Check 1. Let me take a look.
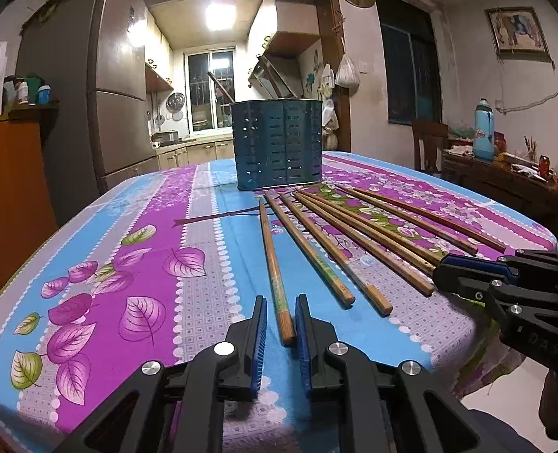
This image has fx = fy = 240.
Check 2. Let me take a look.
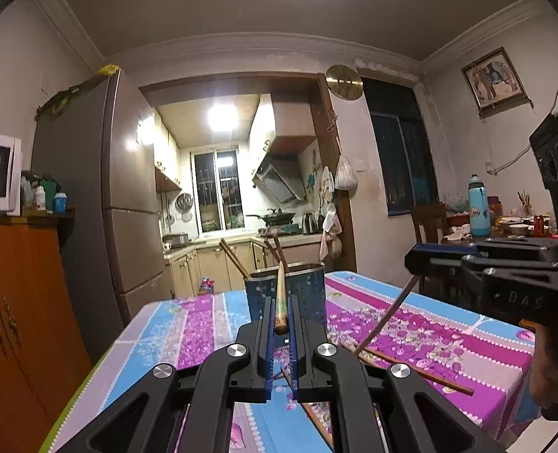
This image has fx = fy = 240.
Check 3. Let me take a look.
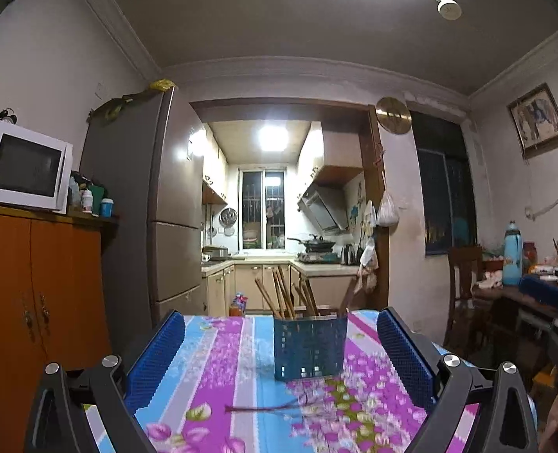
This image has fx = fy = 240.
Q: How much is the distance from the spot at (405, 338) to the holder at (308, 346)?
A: Measured point to point, the spot at (405, 338) and the holder at (308, 346) are 0.381 meters apart.
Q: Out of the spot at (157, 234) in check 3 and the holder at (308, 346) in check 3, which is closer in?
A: Looking at the spot at (157, 234) in check 3 and the holder at (308, 346) in check 3, the camera sits closer to the holder at (308, 346) in check 3.
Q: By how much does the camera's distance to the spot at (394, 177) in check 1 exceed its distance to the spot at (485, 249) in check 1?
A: Relative to the camera, the spot at (394, 177) in check 1 is deeper than the spot at (485, 249) in check 1 by 0.264 meters.
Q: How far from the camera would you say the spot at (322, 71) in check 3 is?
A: Seen from the camera, the spot at (322, 71) in check 3 lies at a depth of 1.714 meters.
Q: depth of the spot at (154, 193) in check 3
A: From the lens, the spot at (154, 193) in check 3 is about 0.948 meters away.
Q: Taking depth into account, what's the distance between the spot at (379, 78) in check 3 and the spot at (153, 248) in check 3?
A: The distance of the spot at (379, 78) in check 3 from the spot at (153, 248) in check 3 is about 2.173 meters.
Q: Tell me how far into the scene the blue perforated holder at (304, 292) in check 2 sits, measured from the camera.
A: Looking through the camera, the blue perforated holder at (304, 292) in check 2 is about 0.409 meters away.
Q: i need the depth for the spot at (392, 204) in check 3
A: From where the picture was taken, the spot at (392, 204) in check 3 is about 1.625 meters away.
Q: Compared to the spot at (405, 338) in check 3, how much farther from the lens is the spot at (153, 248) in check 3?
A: The additional distance from the camera to the spot at (153, 248) in check 3, beyond the spot at (405, 338) in check 3, is 0.847 meters.
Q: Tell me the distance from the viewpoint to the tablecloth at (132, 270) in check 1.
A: Looking through the camera, the tablecloth at (132, 270) in check 1 is about 0.175 meters away.
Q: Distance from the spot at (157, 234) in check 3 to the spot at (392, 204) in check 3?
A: The distance of the spot at (392, 204) in check 3 from the spot at (157, 234) in check 3 is about 1.523 meters.
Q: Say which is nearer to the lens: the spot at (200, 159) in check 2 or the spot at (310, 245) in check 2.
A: Measured from the camera, the closer of the spot at (200, 159) in check 2 and the spot at (310, 245) in check 2 is the spot at (310, 245) in check 2.
